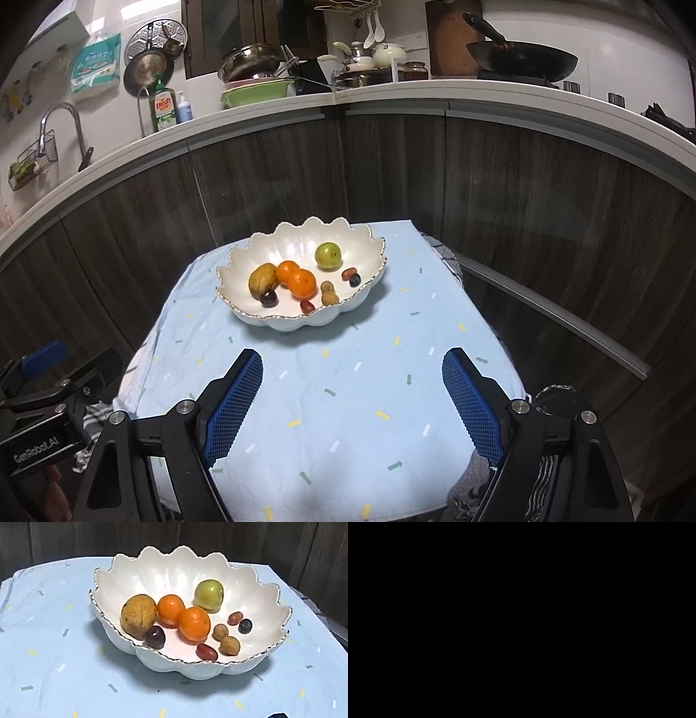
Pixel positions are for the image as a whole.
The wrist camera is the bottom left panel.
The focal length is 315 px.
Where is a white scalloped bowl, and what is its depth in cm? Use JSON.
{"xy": [269, 605], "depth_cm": 44.8}
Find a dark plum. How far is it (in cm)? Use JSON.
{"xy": [154, 638], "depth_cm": 41.0}
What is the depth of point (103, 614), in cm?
38.3
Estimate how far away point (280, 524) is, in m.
0.613
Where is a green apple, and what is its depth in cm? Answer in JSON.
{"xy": [210, 595], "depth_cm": 47.4}
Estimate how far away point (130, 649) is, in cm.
36.2
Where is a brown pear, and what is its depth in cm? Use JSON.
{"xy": [138, 616], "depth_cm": 42.7}
